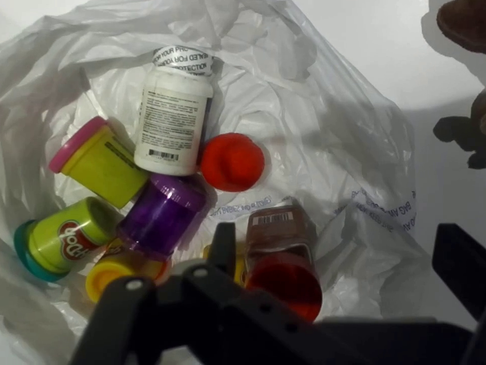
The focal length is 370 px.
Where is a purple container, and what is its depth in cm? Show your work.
Position in the image: (169, 204)
Edge pixels: (138, 250), (184, 181)
Apparent size = sqrt((184 - 138)^2 + (250 - 181)^2) = 83 px
Physical size: about 5.8 cm
Depth = focal length * physical size / apparent size = 370 * 5.8 / 83 = 25.9 cm
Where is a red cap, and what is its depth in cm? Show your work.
Position in the image: (281, 274)
Edge pixels: (256, 263), (322, 297)
Apparent size = sqrt((322 - 256)^2 + (297 - 263)^2) = 74 px
Physical size: about 4.0 cm
Depth = focal length * physical size / apparent size = 370 * 4.0 / 74 = 20.0 cm
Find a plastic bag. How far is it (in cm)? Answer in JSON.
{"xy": [61, 76], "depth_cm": 24.8}
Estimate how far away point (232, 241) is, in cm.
13.8
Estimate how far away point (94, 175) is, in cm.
24.8
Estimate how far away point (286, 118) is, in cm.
26.9
